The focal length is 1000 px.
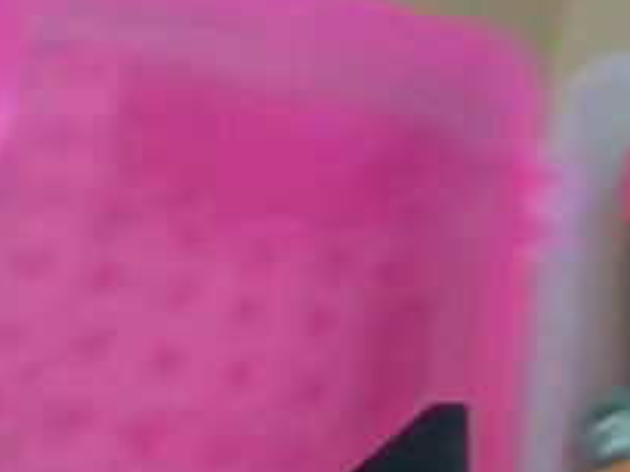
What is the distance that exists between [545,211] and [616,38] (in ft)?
0.215

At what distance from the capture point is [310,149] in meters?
0.264

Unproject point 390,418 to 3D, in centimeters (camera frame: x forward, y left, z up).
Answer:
(23.8, -1.8, -4.4)

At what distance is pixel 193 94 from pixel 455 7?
3.18 inches

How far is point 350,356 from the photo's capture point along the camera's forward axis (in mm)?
243

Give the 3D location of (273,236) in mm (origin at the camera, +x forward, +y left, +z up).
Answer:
(253, 9, 0)

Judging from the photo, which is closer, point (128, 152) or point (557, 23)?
point (128, 152)

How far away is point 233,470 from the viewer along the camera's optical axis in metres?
0.229

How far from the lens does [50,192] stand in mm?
251

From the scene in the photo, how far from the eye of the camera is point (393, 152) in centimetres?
26.7

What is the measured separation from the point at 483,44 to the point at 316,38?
4.7cm

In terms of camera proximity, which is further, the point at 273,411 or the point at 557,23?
the point at 557,23

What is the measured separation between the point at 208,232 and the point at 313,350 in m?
0.039

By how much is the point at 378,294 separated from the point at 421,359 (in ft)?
0.064

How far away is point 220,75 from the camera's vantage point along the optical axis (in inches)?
10.67

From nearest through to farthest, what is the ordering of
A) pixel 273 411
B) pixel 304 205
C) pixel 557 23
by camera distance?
1. pixel 273 411
2. pixel 304 205
3. pixel 557 23

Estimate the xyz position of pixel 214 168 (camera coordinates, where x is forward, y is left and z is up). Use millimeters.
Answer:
(259, 24, 17)

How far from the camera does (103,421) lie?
9.06 inches

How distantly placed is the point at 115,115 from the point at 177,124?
15mm

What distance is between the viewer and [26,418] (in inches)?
9.00

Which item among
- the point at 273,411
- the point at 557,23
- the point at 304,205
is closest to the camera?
the point at 273,411

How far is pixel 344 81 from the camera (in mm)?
274
